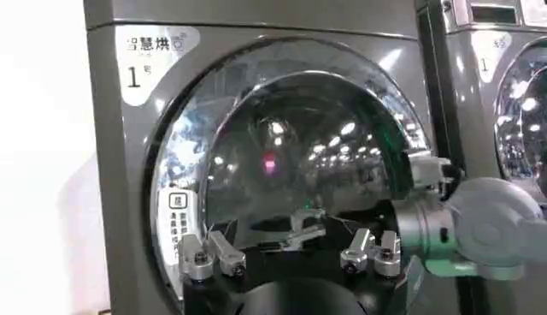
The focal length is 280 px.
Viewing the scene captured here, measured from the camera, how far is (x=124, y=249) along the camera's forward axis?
406mm

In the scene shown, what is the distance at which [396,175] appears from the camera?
22.36 inches

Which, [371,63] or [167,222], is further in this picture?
[371,63]

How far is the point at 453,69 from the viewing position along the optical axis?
2.171ft

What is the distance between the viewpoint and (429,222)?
31.0 centimetres

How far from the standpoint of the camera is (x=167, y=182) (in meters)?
0.400

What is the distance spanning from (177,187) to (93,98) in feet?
0.626

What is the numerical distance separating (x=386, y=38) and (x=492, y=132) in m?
0.352

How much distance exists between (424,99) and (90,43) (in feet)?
2.124

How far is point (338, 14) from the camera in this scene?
55.5cm

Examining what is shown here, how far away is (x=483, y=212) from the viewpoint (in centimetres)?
29.8

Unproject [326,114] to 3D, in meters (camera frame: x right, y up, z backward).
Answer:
(0.098, 0.089, -0.535)

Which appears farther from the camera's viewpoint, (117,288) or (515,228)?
(117,288)

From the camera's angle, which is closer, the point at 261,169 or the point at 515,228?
the point at 515,228

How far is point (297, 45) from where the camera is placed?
49.9 cm

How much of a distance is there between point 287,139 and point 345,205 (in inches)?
6.71

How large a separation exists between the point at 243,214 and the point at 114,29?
34.3 cm

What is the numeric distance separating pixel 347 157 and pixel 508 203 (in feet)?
0.928

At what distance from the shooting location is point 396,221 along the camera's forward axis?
0.317 meters

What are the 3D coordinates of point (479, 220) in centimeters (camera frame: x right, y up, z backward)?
(21.9, -6.3, -29.9)

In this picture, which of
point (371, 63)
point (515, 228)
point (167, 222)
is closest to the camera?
point (515, 228)

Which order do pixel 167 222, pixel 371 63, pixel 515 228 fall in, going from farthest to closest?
pixel 371 63 > pixel 167 222 > pixel 515 228

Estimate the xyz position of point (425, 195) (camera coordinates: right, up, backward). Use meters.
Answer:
(0.173, -0.039, -0.322)
